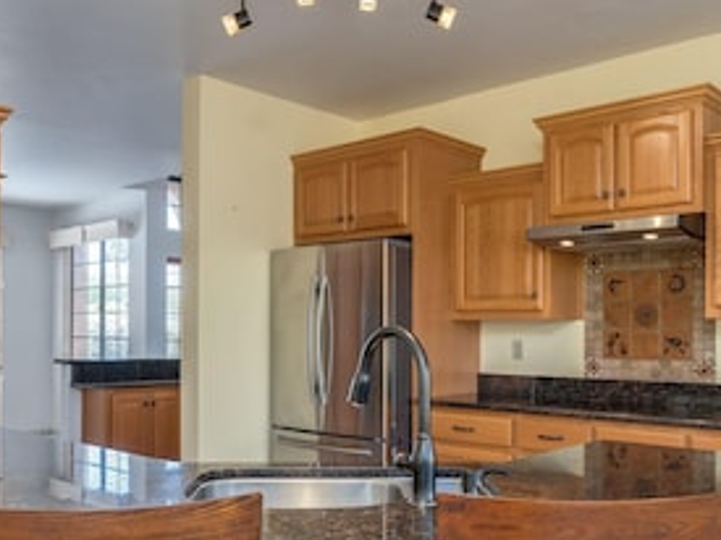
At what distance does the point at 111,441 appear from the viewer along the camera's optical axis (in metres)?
5.28

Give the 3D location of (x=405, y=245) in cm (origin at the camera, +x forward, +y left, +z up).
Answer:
(406, -23, 12)

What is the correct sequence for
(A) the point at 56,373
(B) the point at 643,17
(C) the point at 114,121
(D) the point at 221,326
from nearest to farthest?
(B) the point at 643,17
(D) the point at 221,326
(C) the point at 114,121
(A) the point at 56,373

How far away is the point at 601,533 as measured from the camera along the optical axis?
97 centimetres

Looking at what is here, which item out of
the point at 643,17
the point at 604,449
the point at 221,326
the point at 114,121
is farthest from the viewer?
the point at 114,121

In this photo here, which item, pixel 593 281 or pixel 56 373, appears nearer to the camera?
pixel 593 281

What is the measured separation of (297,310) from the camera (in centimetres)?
418

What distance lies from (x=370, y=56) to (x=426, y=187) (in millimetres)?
732

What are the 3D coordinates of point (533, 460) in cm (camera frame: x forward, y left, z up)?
(200, -46, -51)

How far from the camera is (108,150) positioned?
19.3ft

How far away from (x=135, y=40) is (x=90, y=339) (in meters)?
5.15

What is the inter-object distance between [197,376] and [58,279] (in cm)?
510

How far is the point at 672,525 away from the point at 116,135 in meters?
5.11

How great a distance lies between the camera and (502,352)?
4359mm

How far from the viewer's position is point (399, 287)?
4017 mm

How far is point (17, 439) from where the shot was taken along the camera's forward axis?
7.94 ft

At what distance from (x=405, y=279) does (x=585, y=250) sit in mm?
938

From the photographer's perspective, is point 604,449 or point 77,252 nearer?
point 604,449

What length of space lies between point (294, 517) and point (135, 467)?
0.78 metres

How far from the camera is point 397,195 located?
161 inches

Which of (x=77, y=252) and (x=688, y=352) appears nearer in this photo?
(x=688, y=352)

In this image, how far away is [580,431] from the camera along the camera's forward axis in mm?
3341

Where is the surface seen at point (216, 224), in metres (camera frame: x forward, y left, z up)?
(4.18, 0.79, 0.24)
